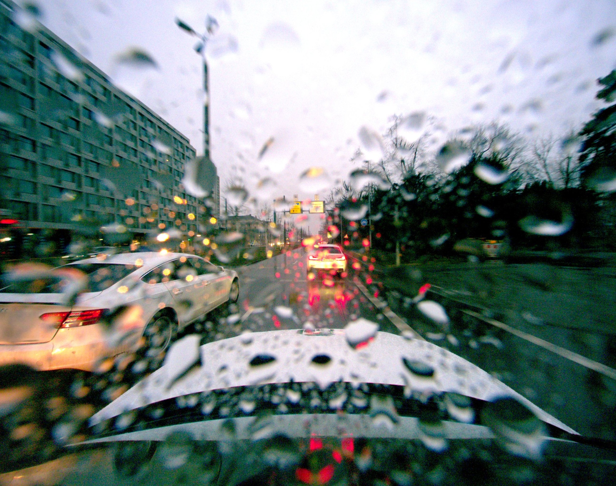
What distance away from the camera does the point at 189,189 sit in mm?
8842

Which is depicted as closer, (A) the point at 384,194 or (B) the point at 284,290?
(A) the point at 384,194

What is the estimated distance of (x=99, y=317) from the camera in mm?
2260

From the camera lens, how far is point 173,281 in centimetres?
365

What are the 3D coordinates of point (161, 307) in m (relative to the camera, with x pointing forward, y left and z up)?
(3.05, 1.99, -0.86)

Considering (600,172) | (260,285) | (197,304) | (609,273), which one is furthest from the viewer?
(600,172)

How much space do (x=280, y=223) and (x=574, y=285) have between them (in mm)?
28882

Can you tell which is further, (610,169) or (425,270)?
(610,169)

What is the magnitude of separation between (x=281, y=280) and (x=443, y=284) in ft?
20.6

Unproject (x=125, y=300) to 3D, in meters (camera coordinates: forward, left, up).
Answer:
(2.58, 2.09, -0.66)

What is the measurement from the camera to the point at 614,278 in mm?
8202

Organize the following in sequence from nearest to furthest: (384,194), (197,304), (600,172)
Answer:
(197,304) → (384,194) → (600,172)

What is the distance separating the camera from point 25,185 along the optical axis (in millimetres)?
13343

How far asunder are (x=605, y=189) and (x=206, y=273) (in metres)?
40.8

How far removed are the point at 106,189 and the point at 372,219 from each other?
47970 mm

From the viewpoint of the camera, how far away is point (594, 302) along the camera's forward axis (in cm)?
548

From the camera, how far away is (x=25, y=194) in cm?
1342

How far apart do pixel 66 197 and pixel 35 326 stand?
159 feet

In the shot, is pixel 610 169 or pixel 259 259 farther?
pixel 610 169

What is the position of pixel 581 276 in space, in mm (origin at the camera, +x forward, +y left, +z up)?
(8836, -10305, -1311)

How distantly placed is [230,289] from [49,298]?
11.8ft

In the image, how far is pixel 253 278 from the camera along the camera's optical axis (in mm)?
10050

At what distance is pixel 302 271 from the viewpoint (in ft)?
32.0
